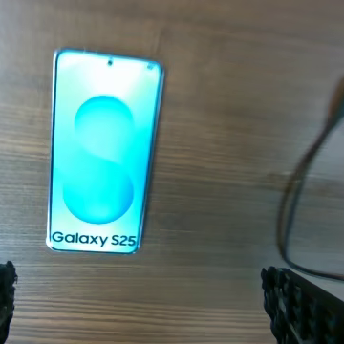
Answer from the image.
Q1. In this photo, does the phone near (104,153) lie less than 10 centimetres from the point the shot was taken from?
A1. no

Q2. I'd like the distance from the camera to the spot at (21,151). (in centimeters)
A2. 20.7

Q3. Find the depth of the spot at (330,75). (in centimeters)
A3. 23.9

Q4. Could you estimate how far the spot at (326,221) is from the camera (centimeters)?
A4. 28.3

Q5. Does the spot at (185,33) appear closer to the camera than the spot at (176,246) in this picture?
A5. yes

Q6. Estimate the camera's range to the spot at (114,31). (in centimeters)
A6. 19.7

